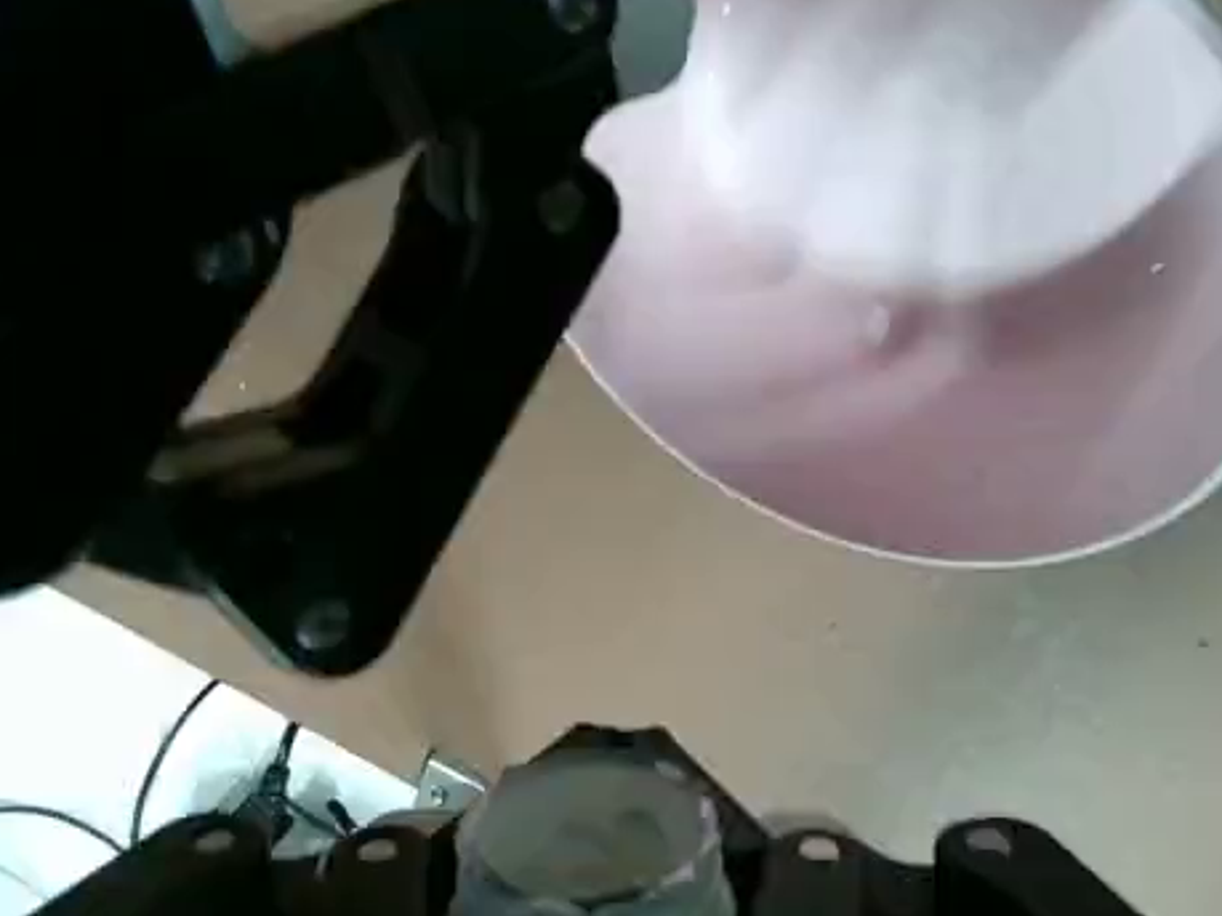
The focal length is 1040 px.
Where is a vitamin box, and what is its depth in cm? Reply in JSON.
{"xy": [587, 853], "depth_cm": 10.0}
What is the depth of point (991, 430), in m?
0.193
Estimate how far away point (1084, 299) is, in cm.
18.6
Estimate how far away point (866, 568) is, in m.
0.419
